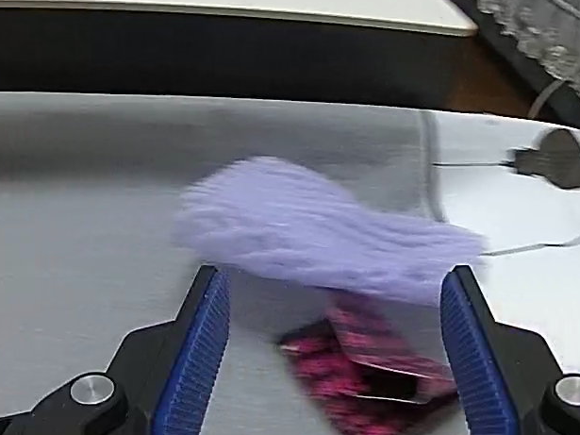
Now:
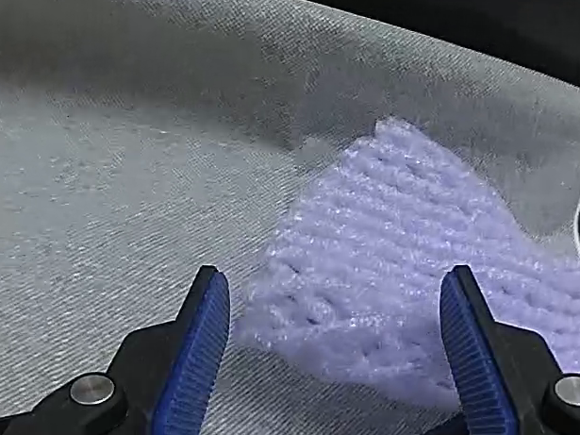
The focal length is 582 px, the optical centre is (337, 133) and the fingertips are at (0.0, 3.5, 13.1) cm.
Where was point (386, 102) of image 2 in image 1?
[265, 146]
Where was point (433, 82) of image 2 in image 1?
[293, 129]
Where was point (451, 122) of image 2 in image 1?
[310, 150]
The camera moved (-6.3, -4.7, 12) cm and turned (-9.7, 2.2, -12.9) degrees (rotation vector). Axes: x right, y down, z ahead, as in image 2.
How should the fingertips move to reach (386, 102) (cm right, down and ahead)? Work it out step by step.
Match in image 1: (265, 146)
Lens distortion: small
Without the rotation = (265, 146) rotated by (9.7, -2.2, 12.9) degrees = (251, 28)
Shift in x = 251 − 386 = -135 px
Pixels from centre = 251 − 337 = -86 px
Depth = (focal length × move right − pixels from centre × move ahead) / shift = (582 × (-6.3) − (-86) × 12) / (-135) = (-3666.6 − (-1032)) / (-135) = -2634.6 / (-135) = 19.5 cm
Right of the camera = (x − centre x) × depth / focal length = (386 − 337) × 19.5 / 582 = 1.6 cm
Down from the camera = (y − centre y) × depth / focal length = (102 − 133) × 19.5 / 582 = -1.0 cm
From the fingertips = (right, down, depth) − fingertips = (1.6, -1.0, 19.5) − (0.0, 3.5, 13.1) = (1.6, -4.5, 6.4) cm
Is that point where the fingertips would close? no
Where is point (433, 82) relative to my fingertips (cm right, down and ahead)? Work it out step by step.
Match in image 1: (293, 129)
Lens distortion: small
Without the rotation = (293, 129) rotated by (9.7, -2.2, 12.9) degrees = (283, 17)
Shift in x = 283 − 433 = -150 px
Pixels from centre = 283 − 337 = -54 px
Depth = (focal length × move right − pixels from centre × move ahead) / shift = (582 × (-6.3) − (-54) × 12) / (-150) = (-3666.6 − (-648)) / (-150) = -3018.6 / (-150) = 20.1 cm
Right of the camera = (x − centre x) × depth / focal length = (433 − 337) × 20.1 / 582 = 3.3 cm
Down from the camera = (y − centre y) × depth / focal length = (82 − 133) × 20.1 / 582 = -1.8 cm
From the fingertips = (right, down, depth) − fingertips = (3.3, -1.8, 20.1) − (0.0, 3.5, 13.1) = (3.3, -5.3, 7.0) cm
Is that point where the fingertips would close? no
